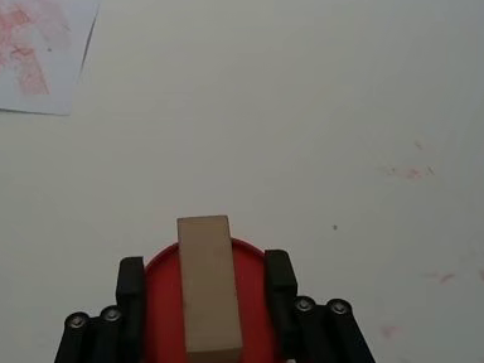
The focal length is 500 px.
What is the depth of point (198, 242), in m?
0.16
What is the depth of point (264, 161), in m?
0.23
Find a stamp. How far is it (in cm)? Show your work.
Pixel: (207, 286)
Edge pixels: (182, 293), (235, 289)
Span in the image = sqrt((235 - 182)^2 + (293 - 289)^2) = 53 px
Real span ≈ 1.6 cm
Depth = focal length * real span / span in the image = 500 * 1.6 / 53 = 15.1 cm
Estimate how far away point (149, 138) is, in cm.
24.2
